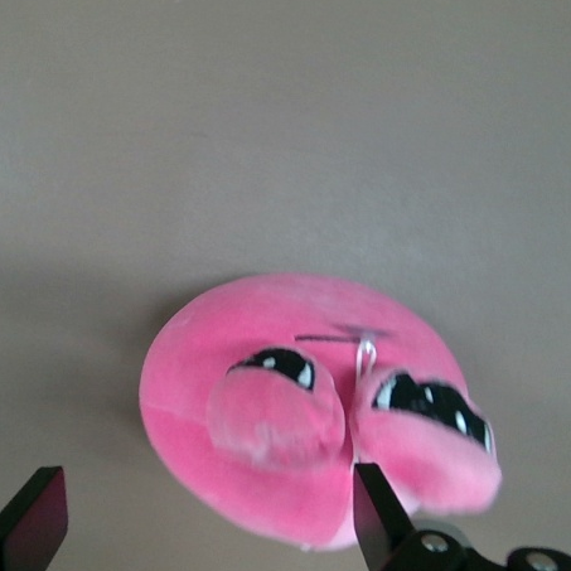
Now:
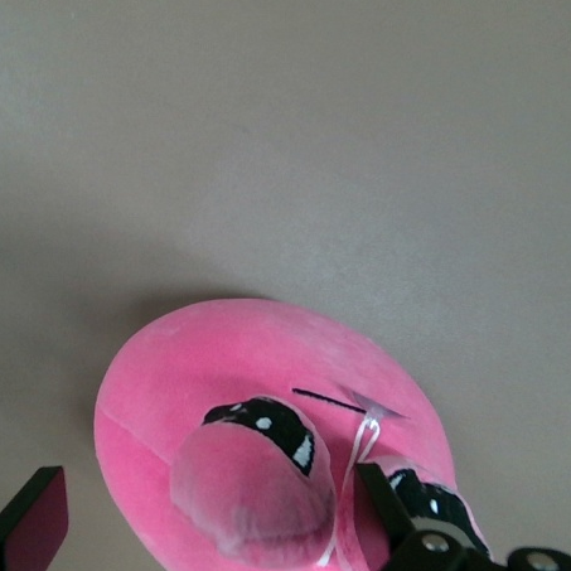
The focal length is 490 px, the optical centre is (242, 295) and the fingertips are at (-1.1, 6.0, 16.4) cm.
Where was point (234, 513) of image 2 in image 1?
[258, 428]
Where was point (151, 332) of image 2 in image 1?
[169, 327]
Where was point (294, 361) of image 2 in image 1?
[291, 315]
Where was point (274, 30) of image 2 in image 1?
[205, 42]
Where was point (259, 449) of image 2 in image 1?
[267, 380]
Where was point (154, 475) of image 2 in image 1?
[201, 439]
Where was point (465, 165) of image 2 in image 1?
[408, 109]
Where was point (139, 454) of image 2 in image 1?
[184, 427]
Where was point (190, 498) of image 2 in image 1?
[223, 431]
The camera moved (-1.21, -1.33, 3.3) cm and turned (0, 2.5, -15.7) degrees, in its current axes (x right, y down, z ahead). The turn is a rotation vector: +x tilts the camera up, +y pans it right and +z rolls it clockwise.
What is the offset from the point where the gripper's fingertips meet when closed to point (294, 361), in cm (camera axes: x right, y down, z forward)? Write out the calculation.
Same point in image 1: (291, 315)
Lens distortion: small
With the camera's turn undone = (291, 315) rotated by (0, -2.5, 15.7) degrees = (263, 325)
Shift in y = 325 − 361 = -36 px
Pixels from centre = 325 − 295 = 30 px
Depth = (focal length × move down − pixels from centre × move ahead) / shift = (490 × (-1.33) − 30 × 3.3) / (-36) = (-651.7 − 99) / (-36) = -750.7 / (-36) = 20.9 cm
Right of the camera = (x − centre x) × depth / focal length = (294 − 242) × 20.9 / 490 = 2.2 cm
Down from the camera = (y − centre y) × depth / focal length = (361 − 295) × 20.9 / 490 = 2.8 cm
Offset = (right, down, depth) − fingertips = (2.2, 2.8, 20.9) − (-1.1, 6.0, 16.4) = (3.3, -3.2, 4.5) cm
Between the fingers? no
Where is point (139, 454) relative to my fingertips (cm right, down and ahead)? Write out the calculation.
Same point in image 1: (184, 427)
Lens distortion: small
With the camera's turn undone = (184, 427) rotated by (0, -2.5, 15.7) degrees = (129, 404)
Shift in y = 404 − 454 = -50 px
Pixels from centre = 404 − 295 = 109 px
Depth = (focal length × move down − pixels from centre × move ahead) / shift = (490 × (-1.33) − 109 × 3.3) / (-50) = (-651.7 − 359.7) / (-50) = -1011.4 / (-50) = 20.2 cm
Right of the camera = (x − centre x) × depth / focal length = (139 − 242) × 20.2 / 490 = -4.2 cm
Down from the camera = (y − centre y) × depth / focal length = (454 − 295) × 20.2 / 490 = 6.6 cm
Offset = (right, down, depth) − fingertips = (-4.2, 6.6, 20.2) − (-1.1, 6.0, 16.4) = (-3.1, 0.6, 3.8) cm
Between the fingers? no
